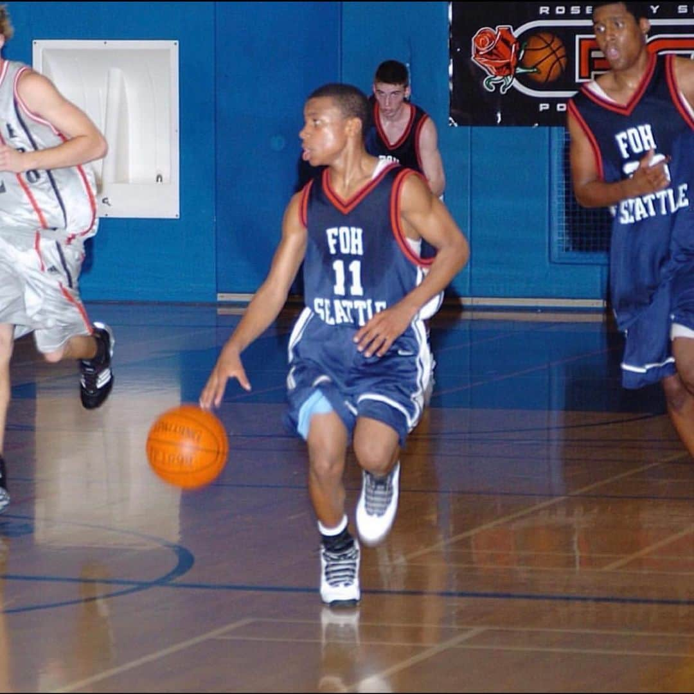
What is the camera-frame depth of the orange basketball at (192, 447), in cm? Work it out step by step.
Opposite edges: (187, 404), (187, 489)
Real size across the view ≈ 26.9 cm
Apparent size = 489 − 404 = 85 px
Focal length ≈ 2470 px
Distance = focal length × real size / apparent size = 2470 × 26.9 / 85 = 781.7 cm
